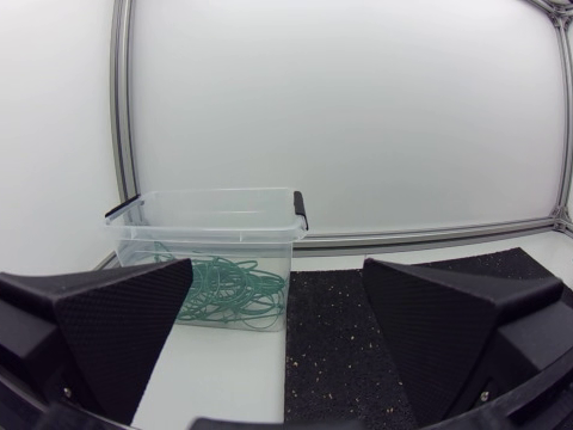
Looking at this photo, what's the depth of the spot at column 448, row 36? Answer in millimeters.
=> 460 millimeters
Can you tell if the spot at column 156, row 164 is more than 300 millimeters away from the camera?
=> yes
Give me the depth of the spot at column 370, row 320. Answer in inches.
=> 14.7 inches
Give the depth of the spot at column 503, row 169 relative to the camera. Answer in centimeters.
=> 57.2 centimeters
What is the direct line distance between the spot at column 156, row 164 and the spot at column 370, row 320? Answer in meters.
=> 0.553 meters
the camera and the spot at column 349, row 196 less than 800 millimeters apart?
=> yes
